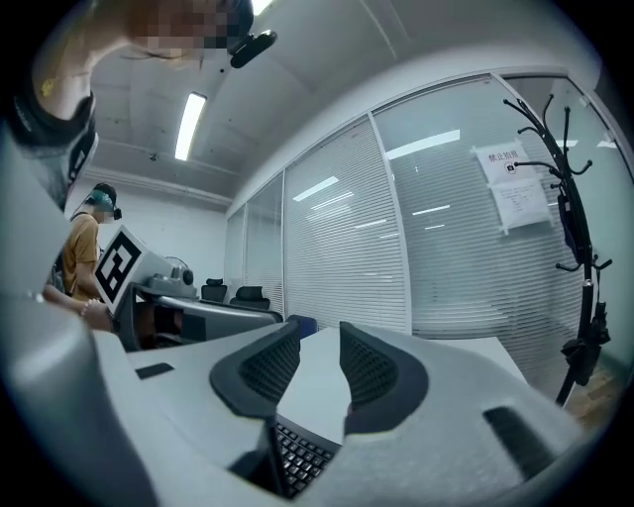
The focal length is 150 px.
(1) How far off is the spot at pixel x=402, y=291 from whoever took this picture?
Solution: Roughly 72.7 centimetres
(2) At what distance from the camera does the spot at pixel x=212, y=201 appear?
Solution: Roughly 271.6 centimetres
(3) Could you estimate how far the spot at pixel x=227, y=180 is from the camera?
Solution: Roughly 308.8 centimetres
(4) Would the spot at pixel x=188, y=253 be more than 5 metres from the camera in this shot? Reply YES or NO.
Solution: NO
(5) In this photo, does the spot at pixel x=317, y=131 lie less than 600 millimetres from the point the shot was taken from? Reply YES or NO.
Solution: NO
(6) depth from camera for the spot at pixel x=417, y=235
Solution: Roughly 70.9 centimetres
